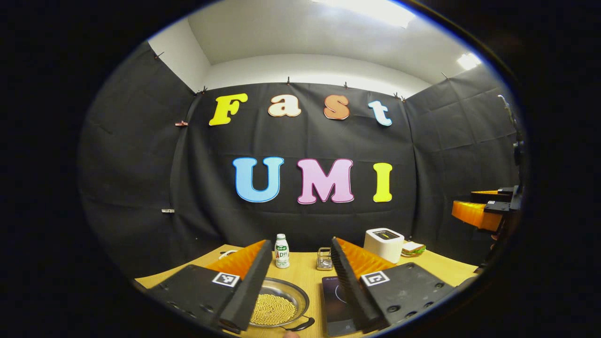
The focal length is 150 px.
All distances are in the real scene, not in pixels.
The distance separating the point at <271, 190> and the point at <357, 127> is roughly 78.5 centimetres.
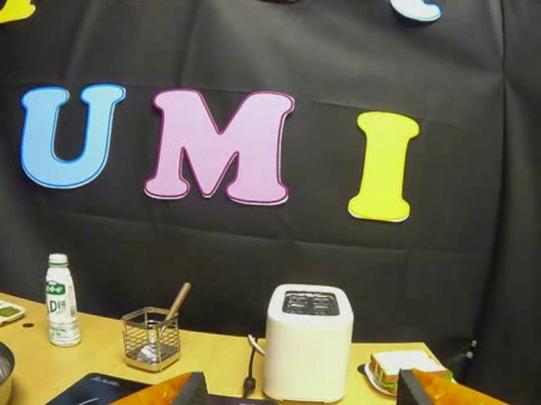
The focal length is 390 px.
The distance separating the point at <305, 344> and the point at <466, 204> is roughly 67.3 centimetres.
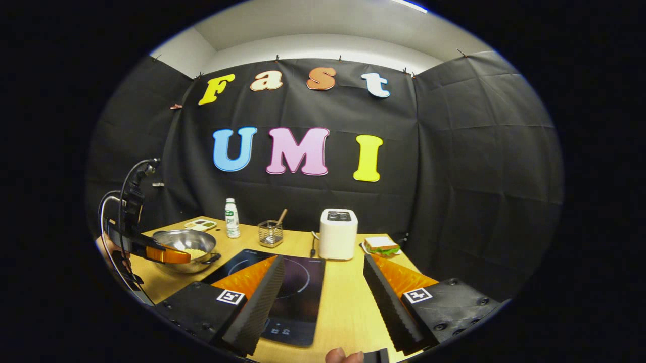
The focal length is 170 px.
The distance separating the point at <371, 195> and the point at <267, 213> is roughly 65.5 centimetres.
